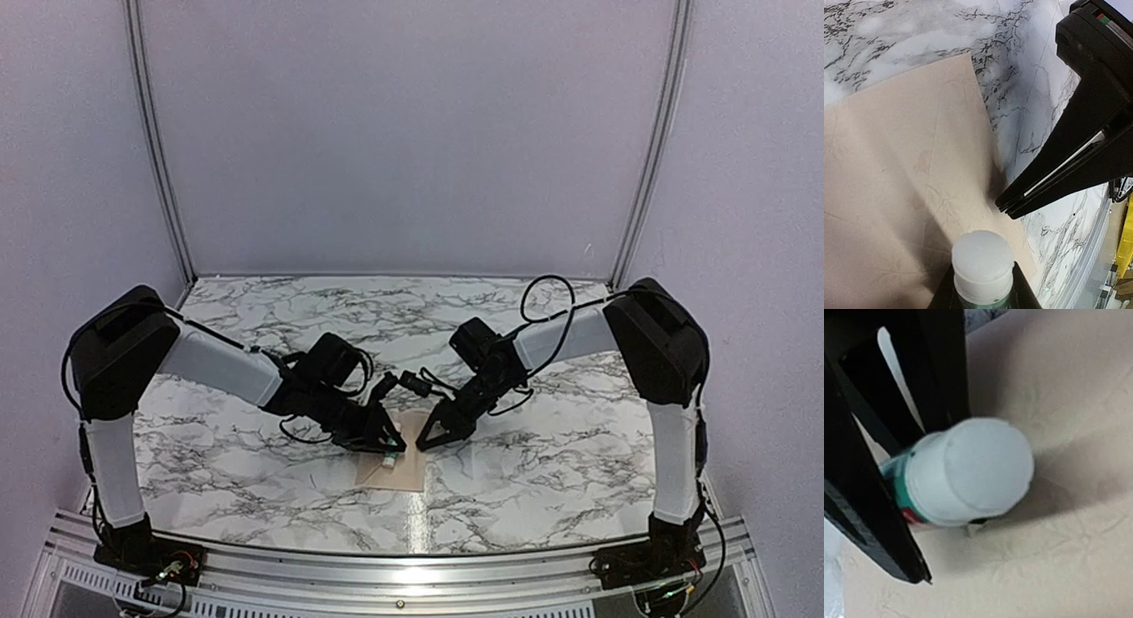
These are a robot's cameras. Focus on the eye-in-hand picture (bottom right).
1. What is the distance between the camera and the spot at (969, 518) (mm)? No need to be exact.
70 mm.
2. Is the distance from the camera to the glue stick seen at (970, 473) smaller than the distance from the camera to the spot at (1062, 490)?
Yes.
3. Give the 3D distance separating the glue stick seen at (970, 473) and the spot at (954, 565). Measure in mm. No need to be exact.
58 mm.
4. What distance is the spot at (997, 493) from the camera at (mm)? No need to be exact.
67 mm.
